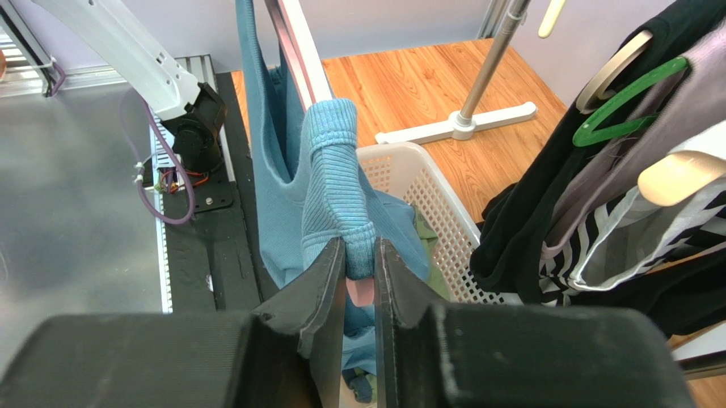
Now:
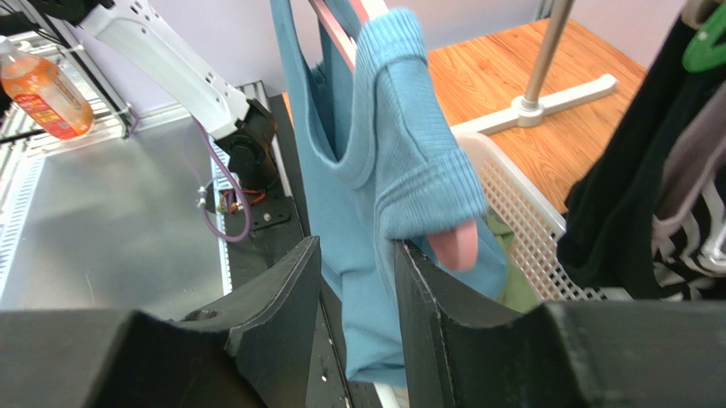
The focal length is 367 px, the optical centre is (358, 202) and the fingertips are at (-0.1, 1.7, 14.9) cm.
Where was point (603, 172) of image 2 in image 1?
[511, 205]
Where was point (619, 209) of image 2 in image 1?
[519, 235]
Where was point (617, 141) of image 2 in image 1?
[524, 184]
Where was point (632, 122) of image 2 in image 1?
[537, 170]
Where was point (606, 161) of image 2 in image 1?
[514, 198]
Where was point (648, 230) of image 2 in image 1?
[538, 252]
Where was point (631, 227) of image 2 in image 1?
[526, 249]
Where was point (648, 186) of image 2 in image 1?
[541, 221]
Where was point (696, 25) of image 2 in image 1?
[585, 111]
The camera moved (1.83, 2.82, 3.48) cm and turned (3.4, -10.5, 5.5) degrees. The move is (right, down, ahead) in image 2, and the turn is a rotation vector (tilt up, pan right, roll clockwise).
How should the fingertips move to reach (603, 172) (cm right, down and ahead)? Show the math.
In image 1: (511, 205)
Lens distortion: small
Without the rotation = (511, 205) rotated by (-3.4, 10.5, -5.5) degrees = (598, 209)
Disparity in y = 209 - 172 = 37 px
Pixels from centre = 209 - 202 = 7 px
Depth = (focal length * move down - pixels from centre * move ahead) / disparity = (367 * 2.82 - 7 * 3.48) / 37 = (1034.94 - 24.36) / 37 = 1010.58 / 37 = 27.3 cm
Right of the camera ~ 18.5 cm
Down from the camera ~ -2.3 cm
From the fingertips = (right, down, depth) - fingertips = (18.5, -2.3, 27.3) - (-0.1, 1.7, 14.9) = (18.6, -4.0, 12.4) cm
Is that point where the fingertips would close? no
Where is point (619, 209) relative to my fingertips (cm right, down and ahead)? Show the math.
In image 1: (519, 235)
Lens distortion: small
Without the rotation = (519, 235) rotated by (-3.4, 10.5, -5.5) degrees = (613, 241)
Disparity in y = 241 - 209 = 32 px
Pixels from centre = 241 - 202 = 39 px
Depth = (focal length * move down - pixels from centre * move ahead) / disparity = (367 * 2.82 - 39 * 3.48) / 32 = (1034.94 - 135.72) / 32 = 899.22 / 32 = 28.1 cm
Right of the camera ~ 20.2 cm
Down from the camera ~ 0.6 cm
From the fingertips = (right, down, depth) - fingertips = (20.2, 0.6, 28.1) - (-0.1, 1.7, 14.9) = (20.3, -1.1, 13.2) cm
Is that point where the fingertips would close? no
